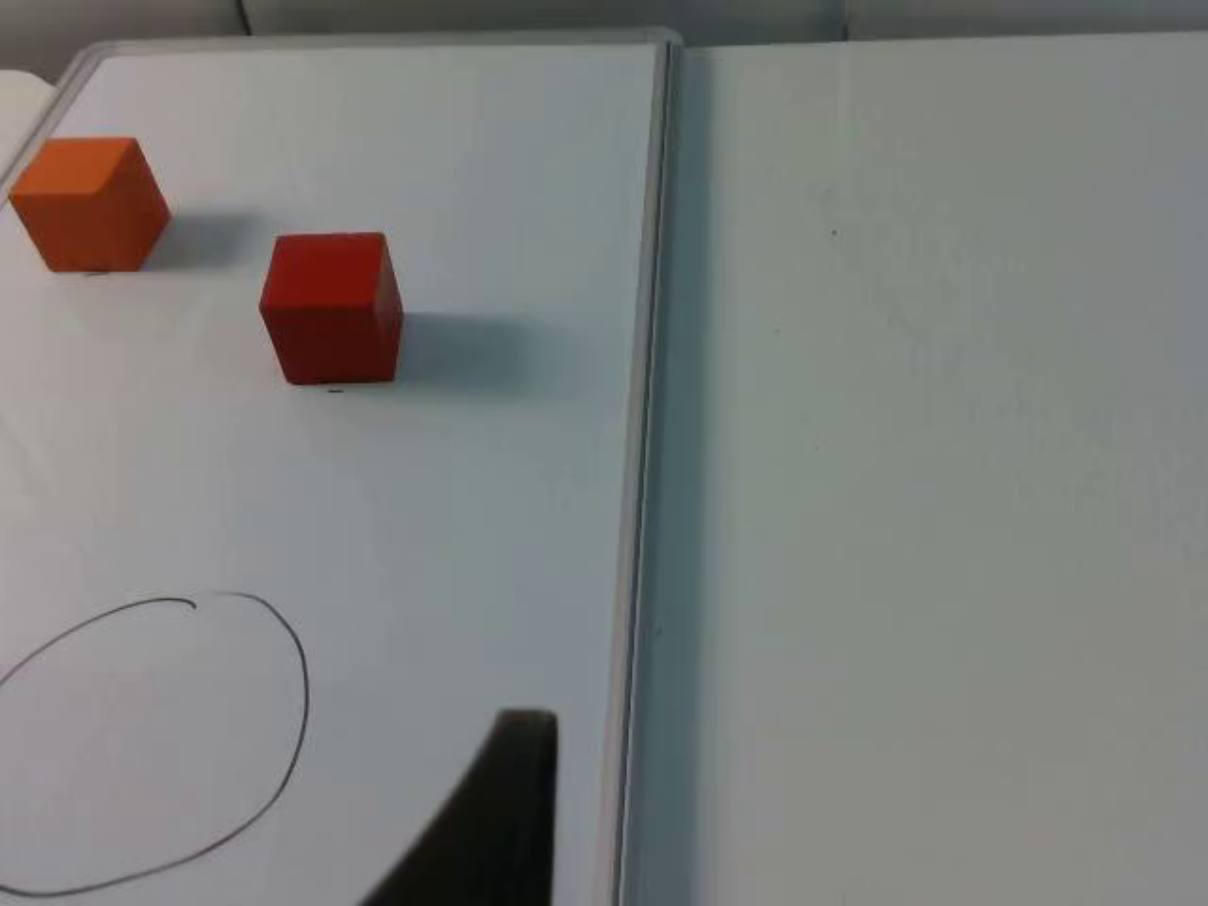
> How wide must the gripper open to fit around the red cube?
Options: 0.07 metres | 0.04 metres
0.07 metres
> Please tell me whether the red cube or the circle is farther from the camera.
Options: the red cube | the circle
the red cube
